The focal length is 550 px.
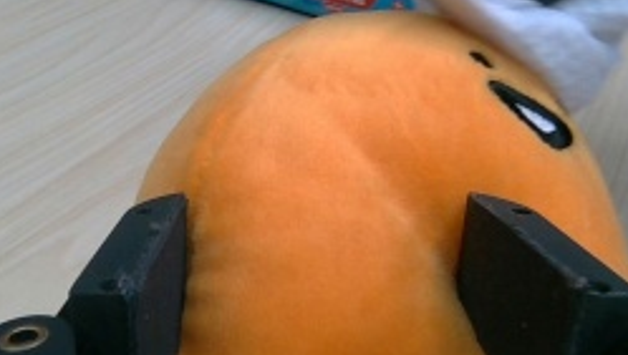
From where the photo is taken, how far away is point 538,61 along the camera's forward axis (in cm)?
13.0

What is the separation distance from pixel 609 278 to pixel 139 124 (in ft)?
0.760

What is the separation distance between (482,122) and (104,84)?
0.788 ft

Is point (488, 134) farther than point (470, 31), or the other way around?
point (470, 31)

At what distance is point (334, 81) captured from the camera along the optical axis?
0.327 ft

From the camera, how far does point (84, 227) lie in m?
0.212

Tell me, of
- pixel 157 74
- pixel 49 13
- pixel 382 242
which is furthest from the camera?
pixel 49 13

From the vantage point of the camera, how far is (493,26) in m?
0.123

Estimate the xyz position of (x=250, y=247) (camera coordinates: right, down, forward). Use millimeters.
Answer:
(-10, 11, 88)

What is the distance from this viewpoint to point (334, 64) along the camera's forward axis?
4.01 inches

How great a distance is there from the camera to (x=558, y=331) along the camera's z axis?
7.1 centimetres

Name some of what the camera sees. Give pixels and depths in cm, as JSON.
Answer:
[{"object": "wipe", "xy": [551, 36], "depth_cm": 12.8}, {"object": "plush", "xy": [361, 210], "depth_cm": 9.2}]

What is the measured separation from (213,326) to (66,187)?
17.0 centimetres

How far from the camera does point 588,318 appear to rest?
0.225ft

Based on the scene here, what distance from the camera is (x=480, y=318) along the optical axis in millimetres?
90

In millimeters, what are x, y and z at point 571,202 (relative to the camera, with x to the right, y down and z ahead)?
(46, 5, 102)

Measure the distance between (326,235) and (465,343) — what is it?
1.13 inches

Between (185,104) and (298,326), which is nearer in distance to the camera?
(298,326)
